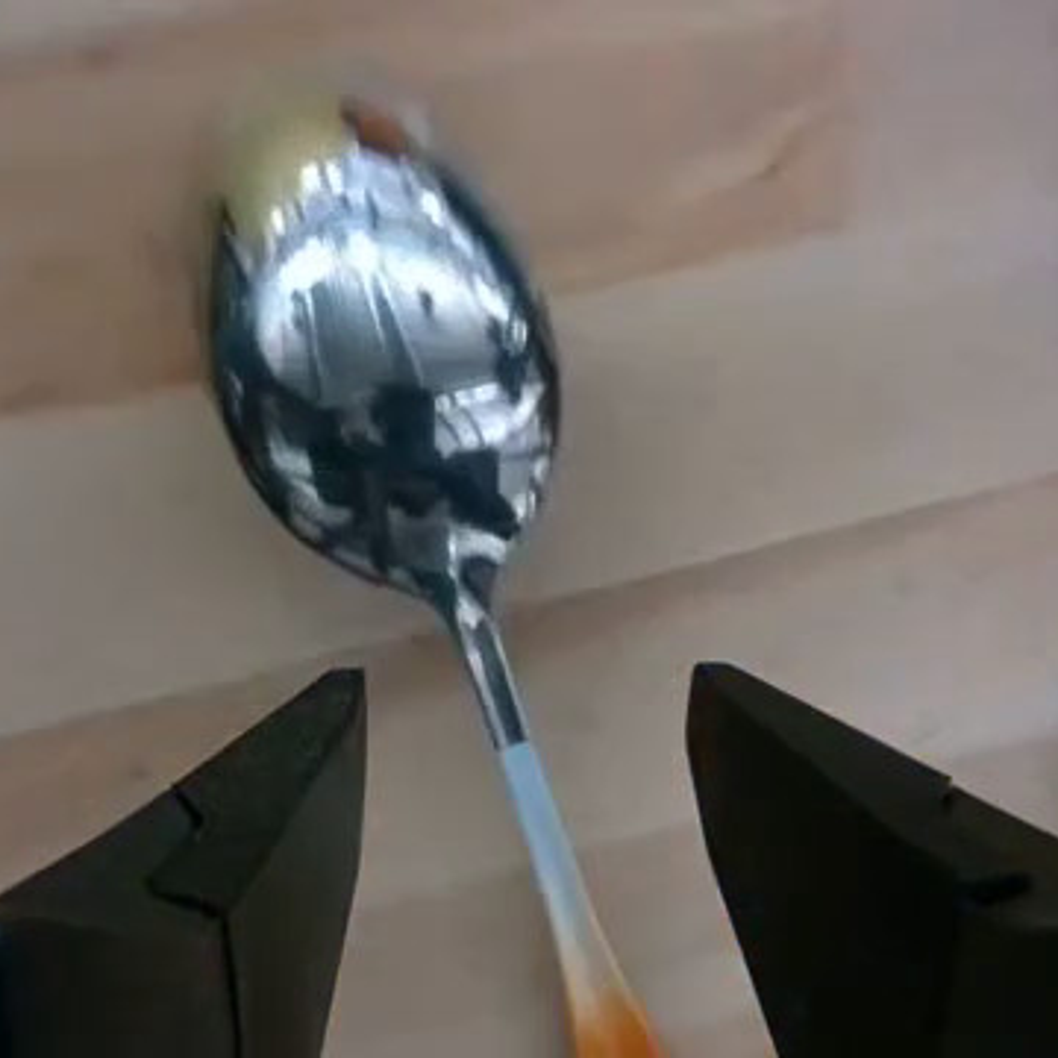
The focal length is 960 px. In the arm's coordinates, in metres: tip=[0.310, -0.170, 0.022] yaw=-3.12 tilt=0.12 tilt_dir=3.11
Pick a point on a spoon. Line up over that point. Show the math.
Spoon: pixel (386, 377)
Where the gripper would land: (502, 631)
Gap right in the picture: about -0.015 m
Gap up in the picture: about 0.034 m
Picture right, in the arm's axes = (cos(yaw), sin(yaw)) = (cos(-3.12), sin(-3.12)) = (-1.000, -0.022)
Picture up, in the arm's axes = (-sin(yaw), cos(yaw)) = (0.022, -1.000)
Move = gap right * picture right + gap up * picture up = -0.015 * (-1.000, -0.022) + 0.034 * (0.022, -1.000) = (0.016, -0.034) m
New position = tip + move = (0.310, -0.170) + (0.016, -0.034) = (0.326, -0.204) m
Distance to move = sqrt(0.016^2 + (-0.034)^2) = 0.038 m
Lined up before the move (within 0.02 m)? 0.038 >= 0.02, so no
